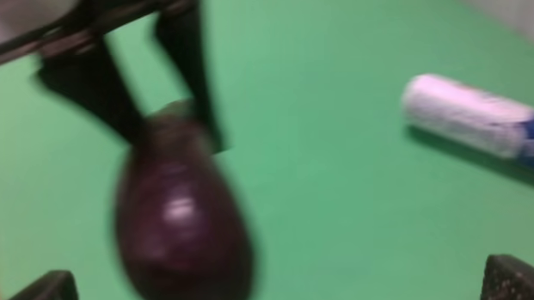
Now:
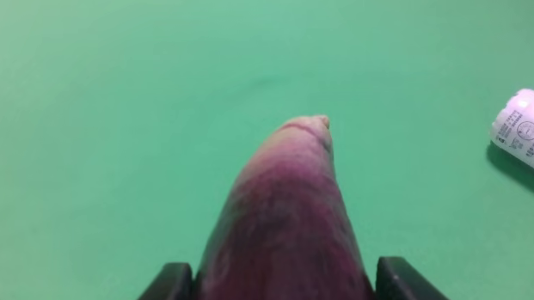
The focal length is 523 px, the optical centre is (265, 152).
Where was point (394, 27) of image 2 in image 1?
[320, 47]
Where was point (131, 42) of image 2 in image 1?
hidden
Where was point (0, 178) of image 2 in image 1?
[7, 219]
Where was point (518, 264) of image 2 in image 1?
[444, 210]
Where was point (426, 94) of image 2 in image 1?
[353, 94]
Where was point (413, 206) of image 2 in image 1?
[354, 181]
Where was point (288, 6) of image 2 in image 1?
[230, 44]
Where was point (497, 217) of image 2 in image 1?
[423, 178]
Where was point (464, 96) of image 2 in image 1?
[384, 90]
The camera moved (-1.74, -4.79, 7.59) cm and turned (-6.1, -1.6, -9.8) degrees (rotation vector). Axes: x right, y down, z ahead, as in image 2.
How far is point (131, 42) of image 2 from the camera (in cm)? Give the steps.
Match in image 1: hidden, so can't triangulate
Depth by eye ≈ 46.8 cm
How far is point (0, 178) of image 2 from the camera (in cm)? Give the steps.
Match in image 1: (7, 219)
Lens distortion: small
Without the rotation = (7, 219) rotated by (6.1, 1.6, 9.8) degrees = (23, 120)
Shift in y = 120 − 178 = -58 px
Pixels from centre = 120 − 152 = -32 px
Depth = (focal length × move down − pixels from centre × move ahead) / shift = (523 × (-4.79) − (-32) × 7.59) / (-58) = (-2505.17 − (-242.88)) / (-58) = -2262.29 / (-58) = 39.0 cm
